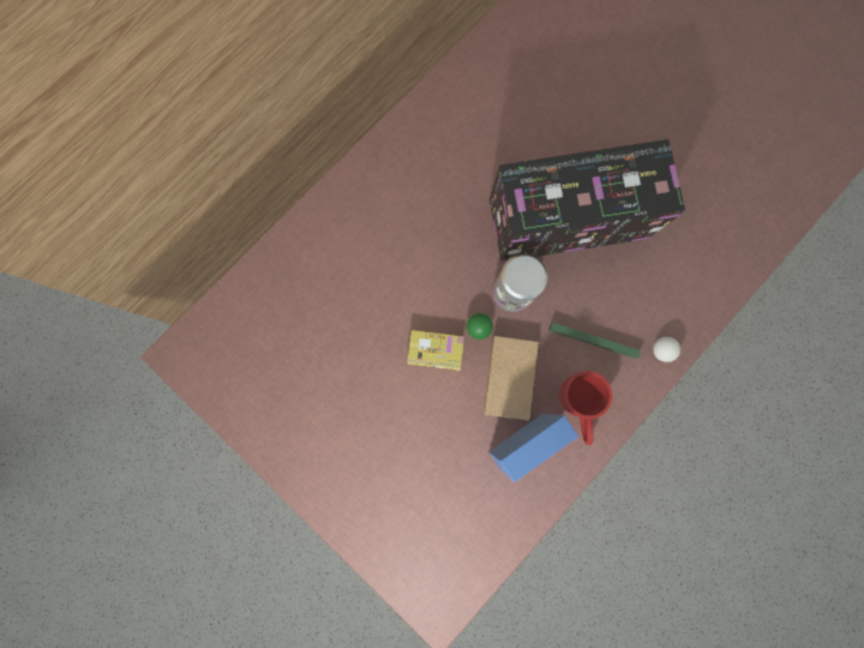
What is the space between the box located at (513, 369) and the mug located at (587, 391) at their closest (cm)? 4.3 cm
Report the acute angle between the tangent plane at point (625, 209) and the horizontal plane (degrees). 0°
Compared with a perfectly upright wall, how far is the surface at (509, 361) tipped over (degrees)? 90°
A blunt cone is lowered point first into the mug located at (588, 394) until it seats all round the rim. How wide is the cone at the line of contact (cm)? 6.2 cm
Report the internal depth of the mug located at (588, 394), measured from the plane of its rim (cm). 5.6 cm
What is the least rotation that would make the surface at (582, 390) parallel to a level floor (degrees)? 0°
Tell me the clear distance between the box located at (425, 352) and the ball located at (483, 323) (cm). 0.9 cm
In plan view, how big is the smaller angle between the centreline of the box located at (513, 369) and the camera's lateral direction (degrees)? 82°
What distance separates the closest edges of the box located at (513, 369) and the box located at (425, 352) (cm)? 4.6 cm
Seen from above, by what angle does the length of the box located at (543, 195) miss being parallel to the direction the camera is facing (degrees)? 78°
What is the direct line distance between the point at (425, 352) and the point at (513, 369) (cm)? 13.9 cm
